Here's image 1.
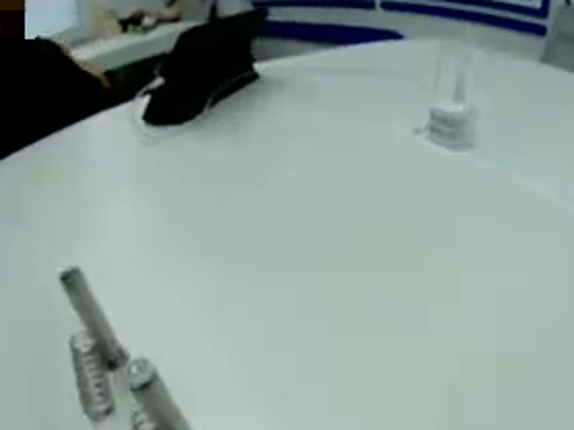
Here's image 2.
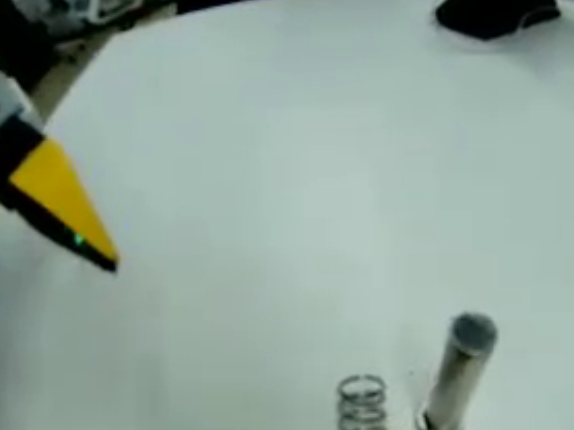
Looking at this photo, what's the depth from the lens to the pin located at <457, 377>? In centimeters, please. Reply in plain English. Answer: It's 9.3 cm away.
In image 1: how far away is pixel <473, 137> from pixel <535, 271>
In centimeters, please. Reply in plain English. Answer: Roughly 21.9 cm.
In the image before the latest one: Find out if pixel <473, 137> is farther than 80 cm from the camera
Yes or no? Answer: no
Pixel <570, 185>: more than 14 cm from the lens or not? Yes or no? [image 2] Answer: yes
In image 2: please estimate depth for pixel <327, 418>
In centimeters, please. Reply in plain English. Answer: It's about 13.3 cm away.
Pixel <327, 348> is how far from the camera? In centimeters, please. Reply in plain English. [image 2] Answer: Around 15.3 cm.
